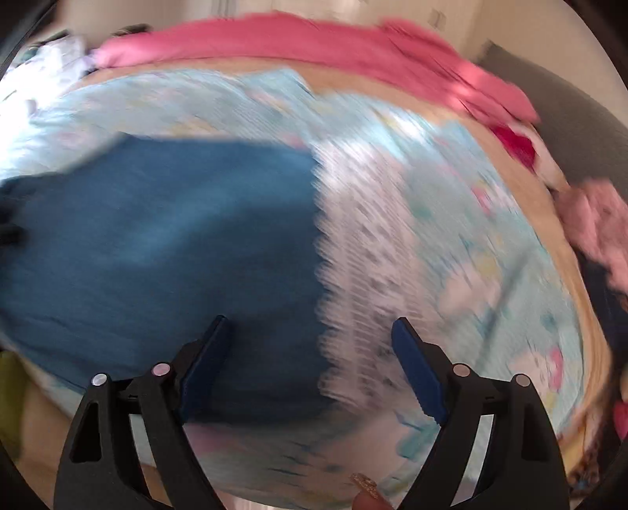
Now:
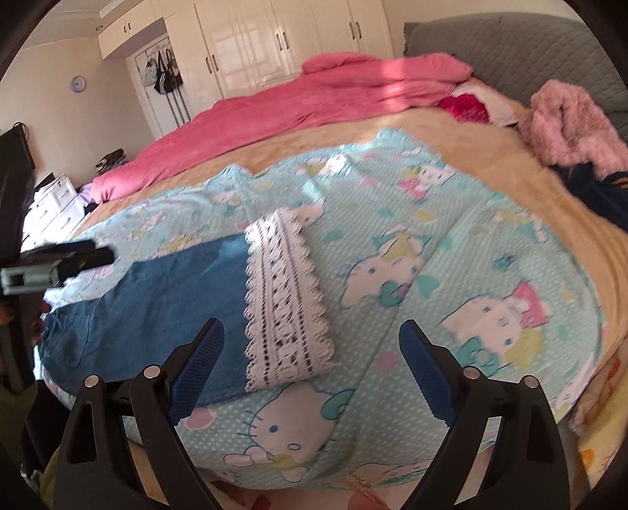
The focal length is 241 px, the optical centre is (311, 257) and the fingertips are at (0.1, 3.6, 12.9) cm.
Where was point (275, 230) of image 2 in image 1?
[368, 168]
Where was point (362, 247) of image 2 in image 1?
[453, 244]
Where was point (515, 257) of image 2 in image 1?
[555, 321]
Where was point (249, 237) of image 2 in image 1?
[318, 157]
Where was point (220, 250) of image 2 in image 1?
[270, 158]
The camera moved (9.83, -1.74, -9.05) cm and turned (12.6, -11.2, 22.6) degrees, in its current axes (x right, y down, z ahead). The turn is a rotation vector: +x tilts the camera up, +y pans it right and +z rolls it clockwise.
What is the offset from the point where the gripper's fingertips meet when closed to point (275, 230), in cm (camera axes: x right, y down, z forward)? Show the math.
In image 1: (368, 168)
Lens distortion: small
Without the rotation = (368, 168) rotated by (-12.6, 11.2, -22.6) degrees = (385, 197)
Disparity in x = 385 - 275 = 110 px
Pixels from centre = 385 - 311 = 74 px
Depth = (focal length * move right - pixels from centre * move ahead) / disparity = (241 * 9.83 - 74 * (-9.05)) / 110 = (2369.03 - (-669.7)) / 110 = 3038.73 / 110 = 27.6 cm
Right of the camera = (x - centre x) * depth / focal length = (275 - 311) * 27.6 / 241 = -4.1 cm
Down from the camera = (y - centre y) * depth / focal length = (230 - 257) * 27.6 / 241 = -3.1 cm
Offset = (right, down, depth) - fingertips = (-4.1, -3.1, 27.6) - (0.1, 3.6, 12.9) = (-4.2, -6.7, 14.7) cm
Between the fingers? no
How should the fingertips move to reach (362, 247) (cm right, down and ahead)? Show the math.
In image 1: (453, 244)
Lens distortion: too large to triangulate
Depth by eye ~ 25.3 cm
Right of the camera = (x - centre x) * depth / focal length = (362 - 311) * 25.3 / 241 = 5.4 cm
Down from the camera = (y - centre y) * depth / focal length = (247 - 257) * 25.3 / 241 = -1.0 cm
Offset = (right, down, depth) - fingertips = (5.4, -1.0, 25.3) - (0.1, 3.6, 12.9) = (5.3, -4.6, 12.4) cm
Between the fingers? no
